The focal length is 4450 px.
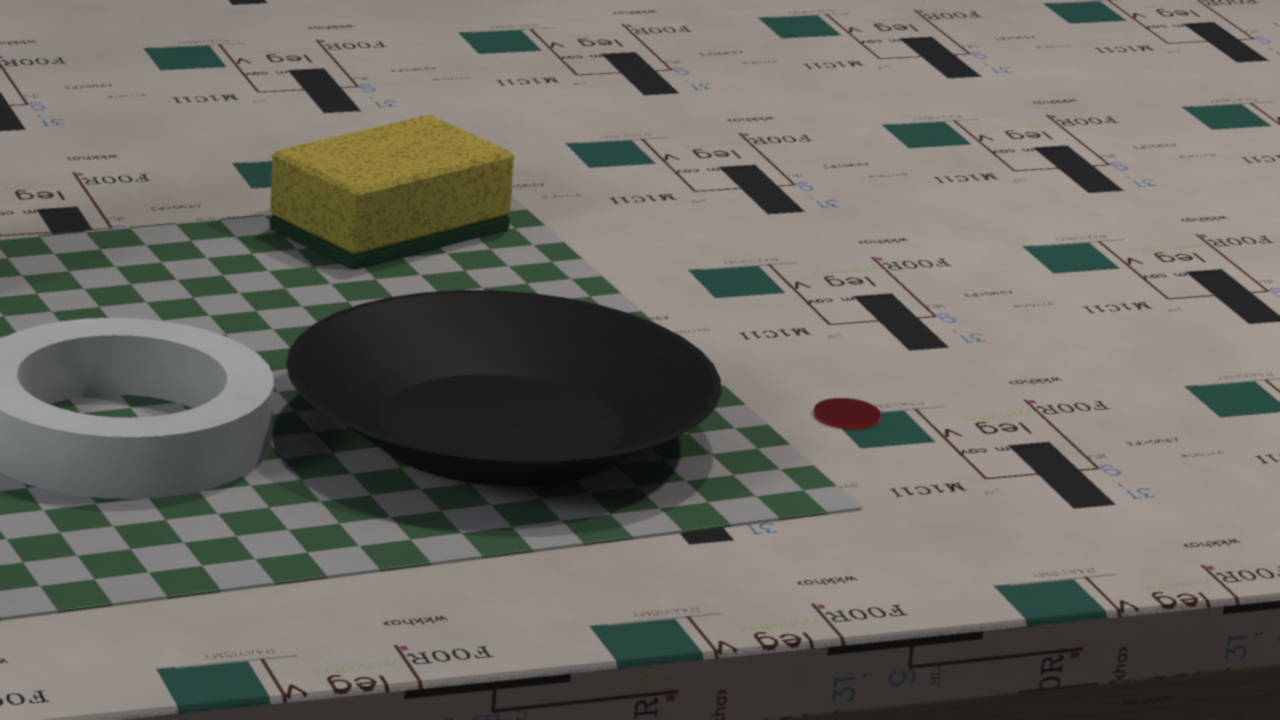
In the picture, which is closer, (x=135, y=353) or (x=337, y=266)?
(x=135, y=353)

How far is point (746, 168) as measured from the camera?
1.937 metres

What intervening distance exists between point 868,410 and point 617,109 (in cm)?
34.3

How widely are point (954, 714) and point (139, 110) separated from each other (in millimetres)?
1116

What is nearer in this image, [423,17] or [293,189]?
[293,189]

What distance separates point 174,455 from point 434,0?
0.587 m

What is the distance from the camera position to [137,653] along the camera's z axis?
4.815 ft

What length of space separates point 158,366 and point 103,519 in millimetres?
110

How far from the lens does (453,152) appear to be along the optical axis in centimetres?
182.6

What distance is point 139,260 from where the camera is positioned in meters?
1.785

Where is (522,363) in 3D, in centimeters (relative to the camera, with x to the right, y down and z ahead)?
(-4.5, 0.1, 169.7)

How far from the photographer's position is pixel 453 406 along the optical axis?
166.2 centimetres

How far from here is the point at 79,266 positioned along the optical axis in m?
1.775

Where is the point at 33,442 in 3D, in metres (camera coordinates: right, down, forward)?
(-0.214, 0.029, 1.574)

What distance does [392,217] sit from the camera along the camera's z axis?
70.70 inches

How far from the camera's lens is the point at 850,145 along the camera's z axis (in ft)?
6.476
